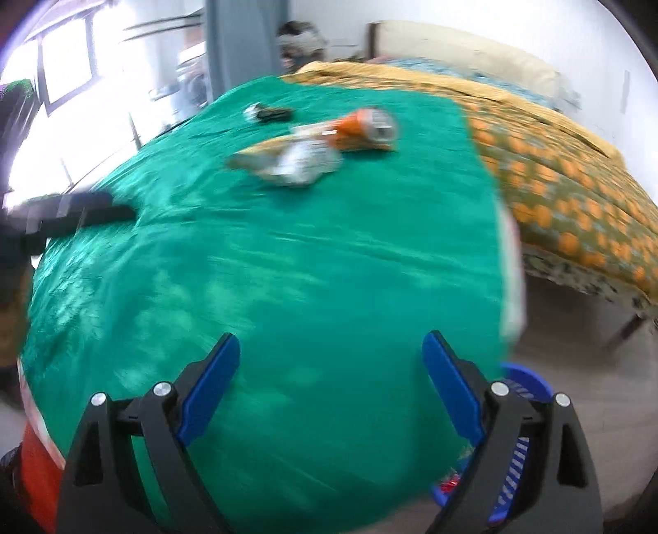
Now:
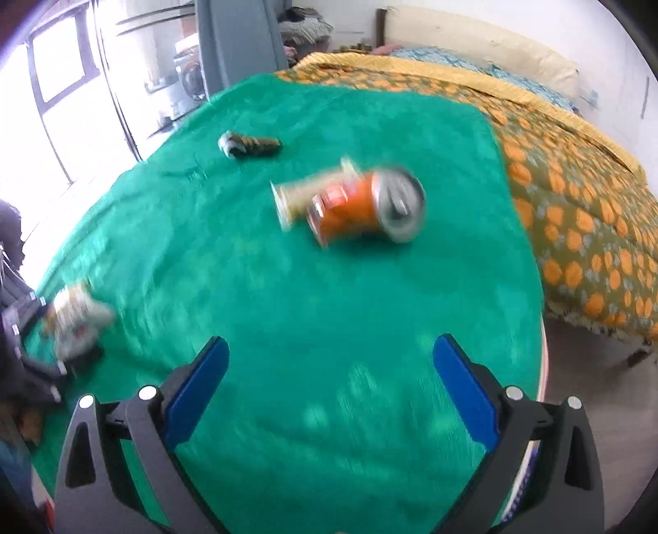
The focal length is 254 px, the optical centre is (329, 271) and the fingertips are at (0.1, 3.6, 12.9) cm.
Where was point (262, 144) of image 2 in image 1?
[280, 112]
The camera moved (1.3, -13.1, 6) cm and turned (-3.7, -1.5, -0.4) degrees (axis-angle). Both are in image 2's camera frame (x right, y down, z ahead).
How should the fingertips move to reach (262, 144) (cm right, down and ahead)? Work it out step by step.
In image 1: (280, 112)
Lens distortion: too large to triangulate
Depth ~ 27.8 cm
Right of the camera ~ -8.3 cm
Down from the camera ~ -15.7 cm
Offset = (right, down, depth) - fingertips = (-8.3, -15.7, 27.8) - (0.1, 3.6, 12.9) = (-8.4, -19.3, 14.9) cm
If I closed now, would that point be between the fingertips? no
